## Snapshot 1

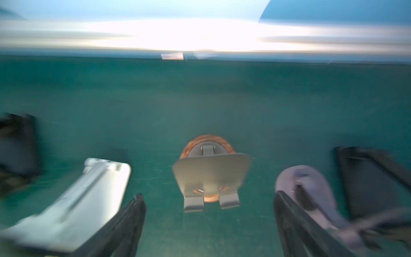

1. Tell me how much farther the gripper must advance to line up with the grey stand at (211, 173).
approximately 1.5 in
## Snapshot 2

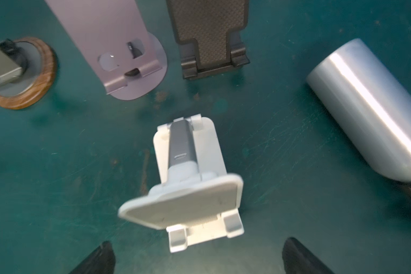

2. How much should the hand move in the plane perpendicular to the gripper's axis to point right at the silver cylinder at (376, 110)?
right 5.8 in, up 1.8 in
